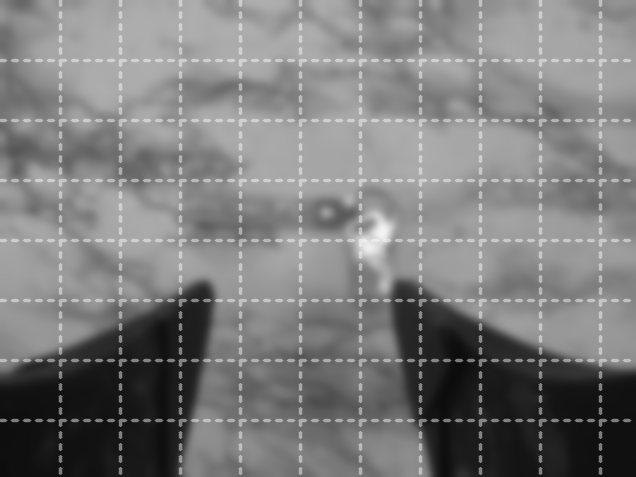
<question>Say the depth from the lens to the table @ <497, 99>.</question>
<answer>0.235 m.</answer>
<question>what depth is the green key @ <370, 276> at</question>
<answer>0.225 m.</answer>
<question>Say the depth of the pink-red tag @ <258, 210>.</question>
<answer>0.236 m.</answer>
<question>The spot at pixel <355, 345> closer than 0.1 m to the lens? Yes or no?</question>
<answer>No.</answer>
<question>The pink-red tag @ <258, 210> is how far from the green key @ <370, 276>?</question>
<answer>0.077 m.</answer>
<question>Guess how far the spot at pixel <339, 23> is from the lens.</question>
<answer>0.255 m.</answer>
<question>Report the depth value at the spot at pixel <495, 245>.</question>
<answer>0.221 m.</answer>
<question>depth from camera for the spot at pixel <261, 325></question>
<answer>0.228 m.</answer>
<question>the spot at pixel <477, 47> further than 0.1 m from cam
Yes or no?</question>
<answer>Yes.</answer>
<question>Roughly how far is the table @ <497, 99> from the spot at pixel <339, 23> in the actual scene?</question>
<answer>0.112 m.</answer>
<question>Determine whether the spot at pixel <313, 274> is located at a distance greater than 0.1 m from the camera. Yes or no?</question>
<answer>Yes.</answer>
